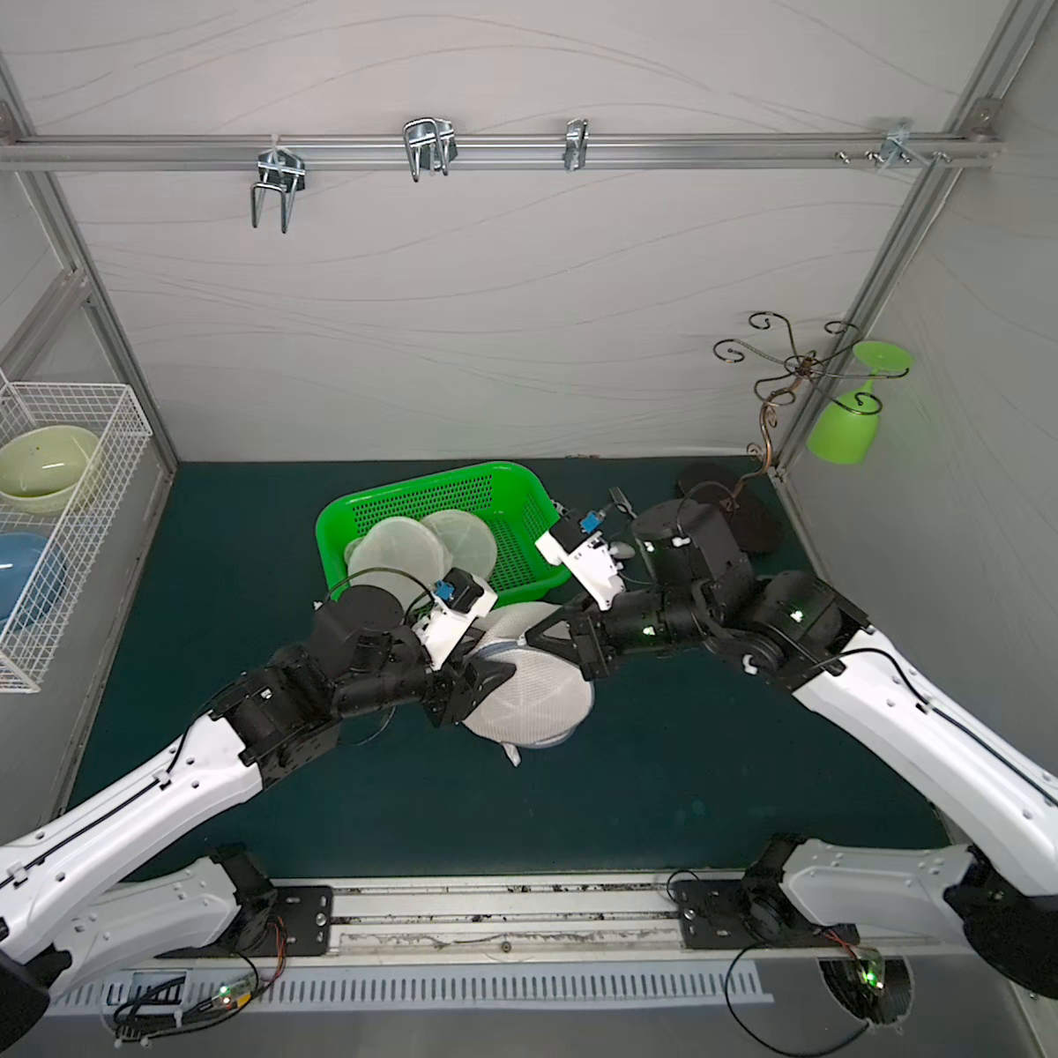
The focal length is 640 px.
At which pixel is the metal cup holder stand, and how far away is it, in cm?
(808, 365), 91.8 cm
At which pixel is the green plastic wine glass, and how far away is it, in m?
(846, 431), 0.966 m
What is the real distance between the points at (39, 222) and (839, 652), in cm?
106.8
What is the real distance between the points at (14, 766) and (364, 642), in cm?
60.9
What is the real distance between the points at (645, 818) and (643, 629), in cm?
39.6
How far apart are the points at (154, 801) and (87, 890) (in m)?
0.063
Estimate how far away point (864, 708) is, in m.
0.439
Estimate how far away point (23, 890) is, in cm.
41.0
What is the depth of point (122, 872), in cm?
45.3
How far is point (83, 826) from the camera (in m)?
0.437
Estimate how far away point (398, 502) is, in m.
1.080
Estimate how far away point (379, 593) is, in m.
0.562
